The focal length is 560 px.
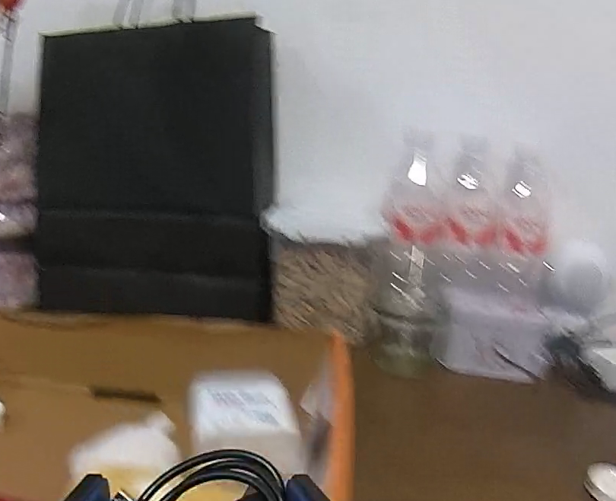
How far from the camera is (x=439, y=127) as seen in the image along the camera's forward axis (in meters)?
0.624

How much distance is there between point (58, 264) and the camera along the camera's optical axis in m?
0.581

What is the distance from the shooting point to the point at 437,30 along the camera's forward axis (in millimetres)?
601

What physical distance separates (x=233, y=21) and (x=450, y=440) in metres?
0.412

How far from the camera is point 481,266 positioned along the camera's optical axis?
59.0 centimetres

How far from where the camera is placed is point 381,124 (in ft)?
2.070

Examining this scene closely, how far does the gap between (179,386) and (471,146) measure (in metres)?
0.400

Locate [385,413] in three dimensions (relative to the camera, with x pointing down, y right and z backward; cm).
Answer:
(12.7, 6.5, -43.9)

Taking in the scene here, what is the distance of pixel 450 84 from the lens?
61.2 centimetres

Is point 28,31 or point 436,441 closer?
point 436,441

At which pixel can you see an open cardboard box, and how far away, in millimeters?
[61,358], 423 millimeters

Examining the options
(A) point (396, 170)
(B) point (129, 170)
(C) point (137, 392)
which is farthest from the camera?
(A) point (396, 170)

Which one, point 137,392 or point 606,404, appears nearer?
point 137,392

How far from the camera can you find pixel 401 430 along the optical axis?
41.2 centimetres

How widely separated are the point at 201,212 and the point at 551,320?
14.83 inches

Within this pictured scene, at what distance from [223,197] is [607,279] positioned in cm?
42.2

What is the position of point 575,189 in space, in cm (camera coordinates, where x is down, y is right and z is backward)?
(-8.2, 31.7, -61.7)

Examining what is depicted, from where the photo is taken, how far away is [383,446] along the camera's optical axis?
1.279ft
